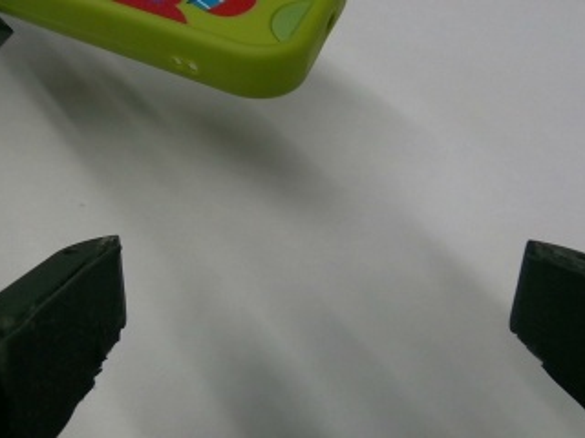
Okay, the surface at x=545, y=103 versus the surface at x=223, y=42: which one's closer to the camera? The surface at x=223, y=42
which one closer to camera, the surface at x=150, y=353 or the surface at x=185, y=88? The surface at x=150, y=353
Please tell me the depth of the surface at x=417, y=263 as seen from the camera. Approximately 155 millimetres
